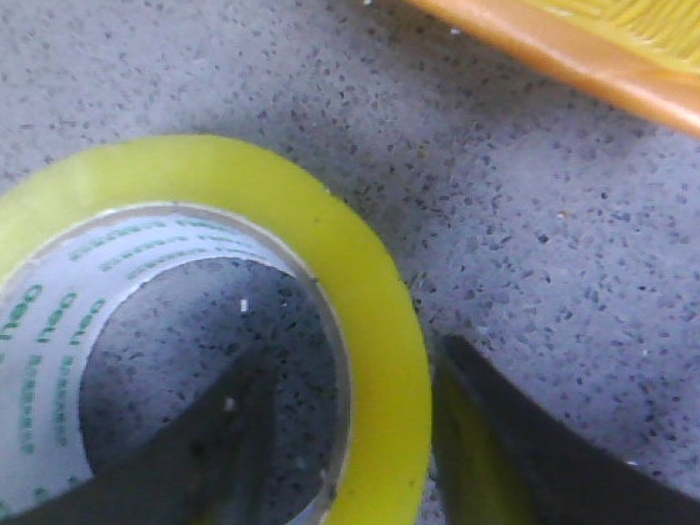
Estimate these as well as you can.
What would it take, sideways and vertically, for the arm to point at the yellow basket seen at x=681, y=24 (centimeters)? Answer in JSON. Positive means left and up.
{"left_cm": -6.7, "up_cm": 6.8}
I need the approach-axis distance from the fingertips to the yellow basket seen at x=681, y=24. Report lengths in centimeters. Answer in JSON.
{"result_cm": 3.3}
